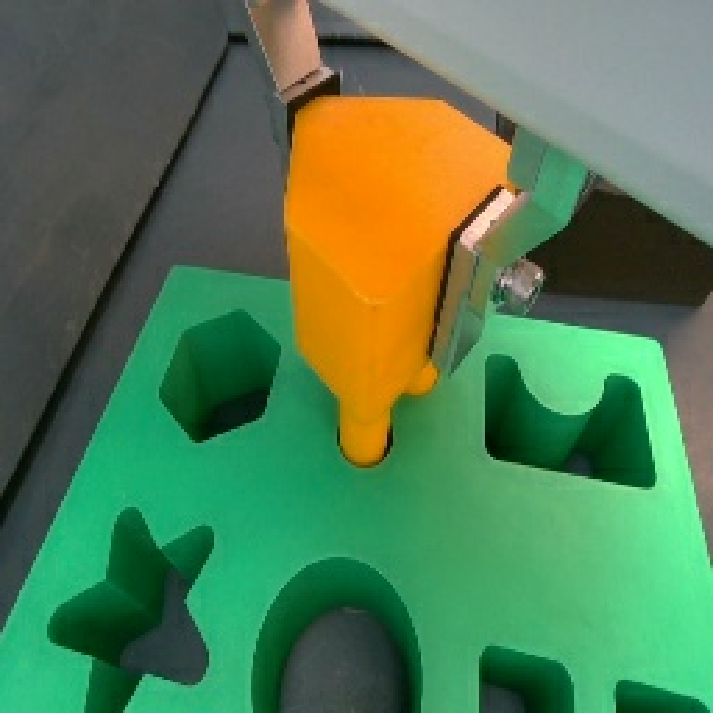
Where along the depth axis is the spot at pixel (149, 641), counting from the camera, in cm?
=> 18.1
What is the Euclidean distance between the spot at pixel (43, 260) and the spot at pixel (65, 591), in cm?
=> 17.3
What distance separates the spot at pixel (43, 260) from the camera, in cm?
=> 25.7
